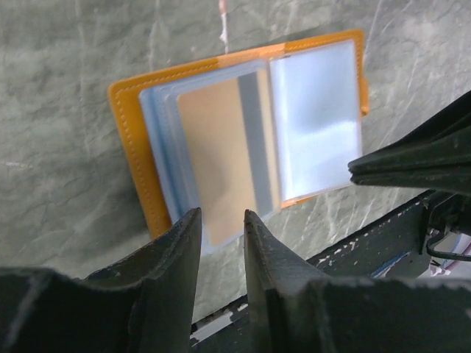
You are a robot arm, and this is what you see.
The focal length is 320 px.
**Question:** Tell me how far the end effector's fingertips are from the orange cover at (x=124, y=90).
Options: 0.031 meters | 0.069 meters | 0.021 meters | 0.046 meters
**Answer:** 0.069 meters

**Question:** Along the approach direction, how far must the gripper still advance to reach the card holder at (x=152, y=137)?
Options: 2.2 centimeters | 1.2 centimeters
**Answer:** 2.2 centimeters

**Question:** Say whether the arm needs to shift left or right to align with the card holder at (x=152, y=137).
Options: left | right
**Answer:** left

